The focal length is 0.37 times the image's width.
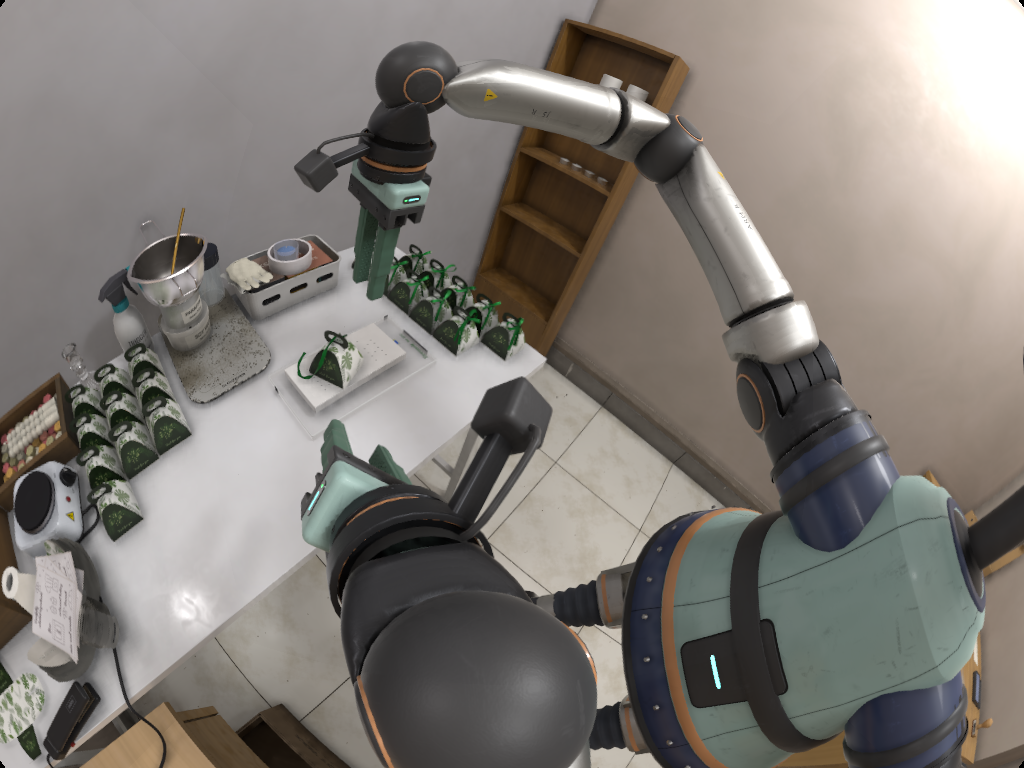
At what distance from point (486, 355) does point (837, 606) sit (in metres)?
0.678

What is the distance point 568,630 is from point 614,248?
4.916 feet

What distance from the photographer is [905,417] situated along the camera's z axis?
90.7 centimetres

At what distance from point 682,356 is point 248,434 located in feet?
4.833

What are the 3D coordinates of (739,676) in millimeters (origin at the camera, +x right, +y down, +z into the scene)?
(194, 250, 218)

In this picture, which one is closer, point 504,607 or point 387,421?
point 504,607

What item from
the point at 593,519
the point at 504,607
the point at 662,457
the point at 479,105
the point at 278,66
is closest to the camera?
the point at 504,607

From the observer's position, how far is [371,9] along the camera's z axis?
0.490m

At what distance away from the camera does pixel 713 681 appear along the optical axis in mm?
237

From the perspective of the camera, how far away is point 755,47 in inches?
27.51

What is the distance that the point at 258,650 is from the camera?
2.432 feet

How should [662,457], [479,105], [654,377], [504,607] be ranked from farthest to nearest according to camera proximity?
[662,457]
[654,377]
[479,105]
[504,607]

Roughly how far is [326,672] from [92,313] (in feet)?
3.513

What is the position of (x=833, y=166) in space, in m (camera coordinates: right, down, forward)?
(1.012, -0.685, 0.763)

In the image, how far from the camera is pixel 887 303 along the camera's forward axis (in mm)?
830

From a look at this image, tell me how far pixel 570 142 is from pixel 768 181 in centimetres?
73.9

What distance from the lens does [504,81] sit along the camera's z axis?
240 mm

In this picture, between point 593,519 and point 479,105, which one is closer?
point 479,105

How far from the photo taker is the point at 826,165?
77.7 centimetres

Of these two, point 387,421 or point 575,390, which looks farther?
point 575,390

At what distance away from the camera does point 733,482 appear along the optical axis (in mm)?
1547

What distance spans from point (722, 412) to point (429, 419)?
1.321 m

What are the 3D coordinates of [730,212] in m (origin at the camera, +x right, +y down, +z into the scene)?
(0.215, -0.169, 0.309)
